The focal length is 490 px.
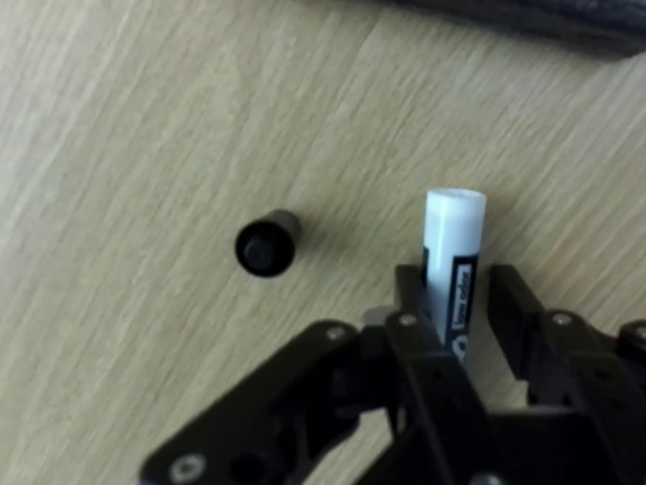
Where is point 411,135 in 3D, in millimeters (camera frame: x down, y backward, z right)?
(-37, -168, 31)

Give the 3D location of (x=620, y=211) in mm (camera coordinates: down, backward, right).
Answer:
(-11, -163, 103)

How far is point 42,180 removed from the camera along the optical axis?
0.629 ft

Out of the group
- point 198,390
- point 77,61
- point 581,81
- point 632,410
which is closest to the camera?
point 632,410

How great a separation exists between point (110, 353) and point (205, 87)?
0.367ft

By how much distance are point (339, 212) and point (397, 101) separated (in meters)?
0.043

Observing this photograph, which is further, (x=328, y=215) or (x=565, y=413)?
(x=328, y=215)

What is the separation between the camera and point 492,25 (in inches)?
5.98

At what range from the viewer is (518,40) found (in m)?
0.156

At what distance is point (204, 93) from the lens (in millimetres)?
175

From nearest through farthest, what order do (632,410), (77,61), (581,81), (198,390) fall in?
(632,410) → (581,81) → (77,61) → (198,390)

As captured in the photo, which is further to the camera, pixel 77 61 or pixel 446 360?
pixel 77 61

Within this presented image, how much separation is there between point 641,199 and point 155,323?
0.184 meters

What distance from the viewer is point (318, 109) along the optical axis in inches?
6.72

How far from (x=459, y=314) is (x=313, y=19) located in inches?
4.28

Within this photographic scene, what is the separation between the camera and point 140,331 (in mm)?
201

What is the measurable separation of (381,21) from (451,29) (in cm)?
2.3

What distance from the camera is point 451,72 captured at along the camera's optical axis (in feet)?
0.529

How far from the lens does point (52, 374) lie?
0.694 feet

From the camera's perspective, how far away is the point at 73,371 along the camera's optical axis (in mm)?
210

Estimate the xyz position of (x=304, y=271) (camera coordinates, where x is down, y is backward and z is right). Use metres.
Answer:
(0.011, -0.185, -0.007)

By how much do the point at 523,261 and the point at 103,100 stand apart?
16.0cm

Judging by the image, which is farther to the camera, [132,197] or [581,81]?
[132,197]
